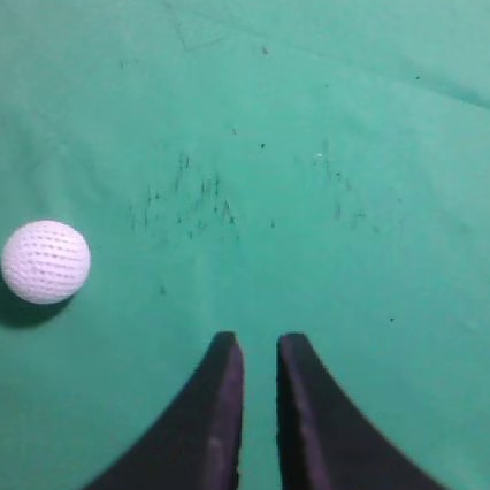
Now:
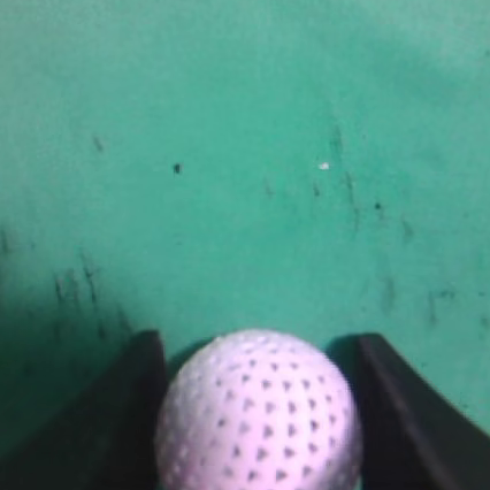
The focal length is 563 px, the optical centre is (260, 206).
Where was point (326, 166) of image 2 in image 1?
[320, 155]
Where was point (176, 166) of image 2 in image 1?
[262, 144]
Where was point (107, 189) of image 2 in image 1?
[233, 149]
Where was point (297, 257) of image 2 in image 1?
[303, 189]
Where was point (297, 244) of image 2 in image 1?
[303, 183]
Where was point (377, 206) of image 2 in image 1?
[337, 173]
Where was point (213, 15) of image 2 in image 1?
[287, 94]
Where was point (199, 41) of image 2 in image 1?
[280, 102]
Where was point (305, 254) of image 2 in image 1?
[306, 188]
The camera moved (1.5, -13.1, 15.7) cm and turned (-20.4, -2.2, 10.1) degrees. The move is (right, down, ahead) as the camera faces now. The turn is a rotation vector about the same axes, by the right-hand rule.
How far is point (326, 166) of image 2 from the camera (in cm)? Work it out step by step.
Match in image 1: (320, 155)
Lens distortion: small
Corrected for the turn = (320, 155) rotated by (20.4, 2.2, -10.1) degrees = (320, -77)
Parallax in y = -77 − 166 = -243 px
Pixels from centre = -77 − 206 = -283 px
Depth = (focal length × move down − pixels from centre × move ahead) ÷ parallax = (563 × (-13.1) − (-283) × 15.7) ÷ (-243) = (-7375.3 − (-4443.1)) ÷ (-243) = -2932.2 ÷ (-243) = 12.1 cm
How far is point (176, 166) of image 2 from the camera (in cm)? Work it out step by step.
Match in image 1: (262, 144)
Lens distortion: small
Corrected for the turn = (262, 144) rotated by (20.4, 2.2, -10.1) degrees = (254, -77)
Parallax in y = -77 − 166 = -243 px
Pixels from centre = -77 − 206 = -283 px
Depth = (focal length × move down − pixels from centre × move ahead) ÷ parallax = (563 × (-13.1) − (-283) × 15.7) ÷ (-243) = (-7375.3 − (-4443.1)) ÷ (-243) = -2932.2 ÷ (-243) = 12.1 cm
